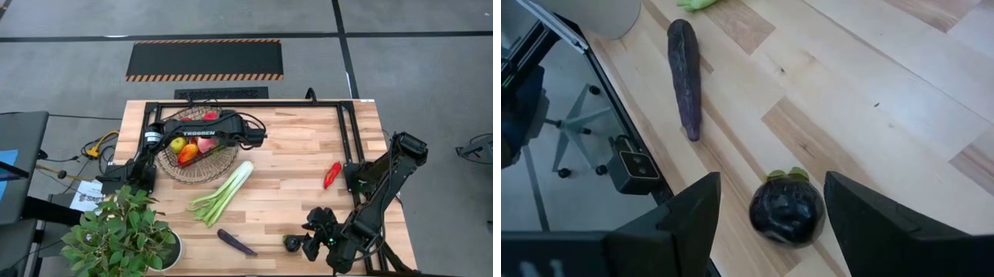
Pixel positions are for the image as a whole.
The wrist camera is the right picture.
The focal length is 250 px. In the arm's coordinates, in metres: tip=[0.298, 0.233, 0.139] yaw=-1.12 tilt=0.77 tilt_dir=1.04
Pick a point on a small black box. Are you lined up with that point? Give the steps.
Small black box: at (633, 163)
Going straight down, the gripper lands at: (837, 193)
Gap right in the image ~ -0.219 m
Gap up in the image ~ 0.036 m
Image right, in the arm's axes = (cos(yaw), sin(yaw)) = (cos(-1.12), sin(-1.12)) = (0.436, -0.900)
Image up, in the arm's axes = (-sin(yaw), cos(yaw)) = (0.900, 0.436)
Move = gap right * image right + gap up * image up = -0.219 * (0.436, -0.900) + 0.036 * (0.900, 0.436) = (-0.063, 0.213) m
Goal = tip + move = (0.298, 0.233) + (-0.063, 0.213) = (0.235, 0.446) m
Distance to move = sqrt((-0.063)**2 + 0.213**2) = 0.222 m
Lined up (within 0.02 m)? 0.222 >= 0.02, so no
